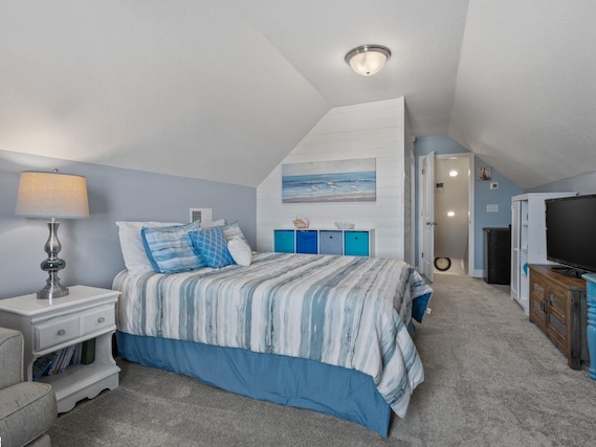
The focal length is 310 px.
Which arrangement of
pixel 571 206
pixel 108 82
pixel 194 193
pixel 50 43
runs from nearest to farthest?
pixel 50 43
pixel 108 82
pixel 571 206
pixel 194 193

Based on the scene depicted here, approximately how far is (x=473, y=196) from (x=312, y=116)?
321 cm

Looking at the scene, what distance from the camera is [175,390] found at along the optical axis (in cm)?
198

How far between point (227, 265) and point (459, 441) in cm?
195

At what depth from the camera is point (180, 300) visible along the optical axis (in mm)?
2068

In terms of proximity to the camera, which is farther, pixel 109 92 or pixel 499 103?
pixel 499 103

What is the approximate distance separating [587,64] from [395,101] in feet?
7.35

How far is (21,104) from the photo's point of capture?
1.81 meters

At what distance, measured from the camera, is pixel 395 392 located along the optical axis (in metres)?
1.46

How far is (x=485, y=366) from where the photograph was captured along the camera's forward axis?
7.26 feet

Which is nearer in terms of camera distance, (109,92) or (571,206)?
(109,92)

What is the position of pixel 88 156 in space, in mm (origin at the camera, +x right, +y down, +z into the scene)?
(-1557, -498, 2345)

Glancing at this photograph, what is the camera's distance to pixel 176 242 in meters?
2.47

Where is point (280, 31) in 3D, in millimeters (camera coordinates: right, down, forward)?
(-136, -1489, 2410)

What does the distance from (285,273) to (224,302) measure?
52 centimetres

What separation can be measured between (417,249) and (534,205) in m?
2.63

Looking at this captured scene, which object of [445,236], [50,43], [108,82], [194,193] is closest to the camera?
[50,43]

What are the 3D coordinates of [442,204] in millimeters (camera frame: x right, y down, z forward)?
(3000, -387, 6329)

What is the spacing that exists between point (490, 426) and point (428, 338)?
3.83ft

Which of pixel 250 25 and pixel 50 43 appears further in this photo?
pixel 250 25

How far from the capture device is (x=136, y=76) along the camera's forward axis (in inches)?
83.2

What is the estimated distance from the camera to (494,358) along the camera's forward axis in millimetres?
2341

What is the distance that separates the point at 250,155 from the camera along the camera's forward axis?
12.6 feet
